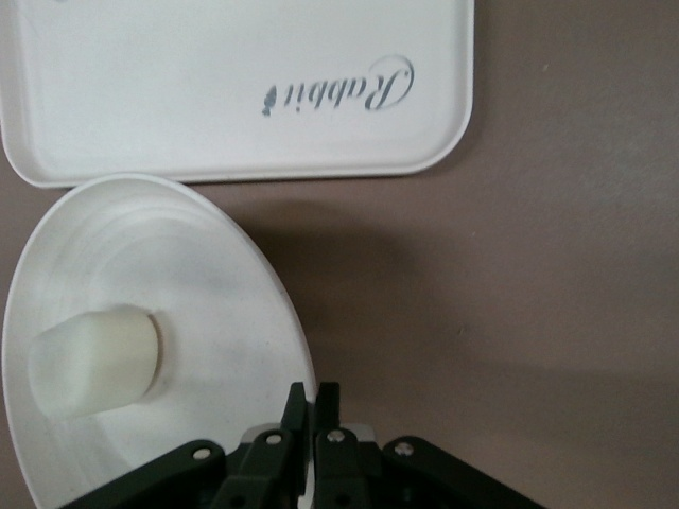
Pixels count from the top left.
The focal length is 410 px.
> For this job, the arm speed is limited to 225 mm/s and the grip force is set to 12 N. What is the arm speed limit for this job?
The arm speed limit for this job is 225 mm/s.
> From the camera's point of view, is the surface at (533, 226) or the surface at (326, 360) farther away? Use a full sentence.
Of the surface at (326, 360) and the surface at (533, 226), the camera is farther from the surface at (326, 360).
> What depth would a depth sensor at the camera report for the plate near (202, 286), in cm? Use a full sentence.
The depth of the plate near (202, 286) is 19.5 cm.
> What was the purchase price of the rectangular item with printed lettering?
The photo does not show what that item cost, so its price cannot be determined.
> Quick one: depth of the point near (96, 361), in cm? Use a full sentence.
The estimated depth of the point near (96, 361) from the camera is 18.1 cm.
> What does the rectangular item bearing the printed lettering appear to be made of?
Apparently smooth white plastic or melamine.
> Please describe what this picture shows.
A black gripper is positioned over the edge of a round white dish holding a pale, rounded block, beside a white rectangular tray with printed lettering, all on a brownish surface.
